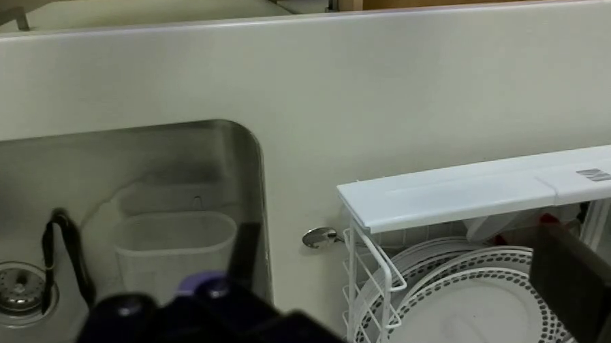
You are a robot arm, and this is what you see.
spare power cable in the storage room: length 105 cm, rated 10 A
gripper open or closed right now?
It looks open, with the dark jaws spread apart at the bottom of the frame.
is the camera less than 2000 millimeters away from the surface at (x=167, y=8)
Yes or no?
yes
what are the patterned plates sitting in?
They're sitting in the white wire rack.
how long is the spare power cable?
The spare power cable is 105 cm long.
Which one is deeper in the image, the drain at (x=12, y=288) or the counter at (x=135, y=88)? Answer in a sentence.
As for the counter at (x=135, y=88) and the drain at (x=12, y=288), the farther away is the drain.
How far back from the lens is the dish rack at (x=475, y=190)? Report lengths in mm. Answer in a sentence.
From the lens, the dish rack at (x=475, y=190) is about 561 millimeters away.
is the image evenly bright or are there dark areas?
It's unevenly lit, with the sink and the bottom of the frame quite dark.
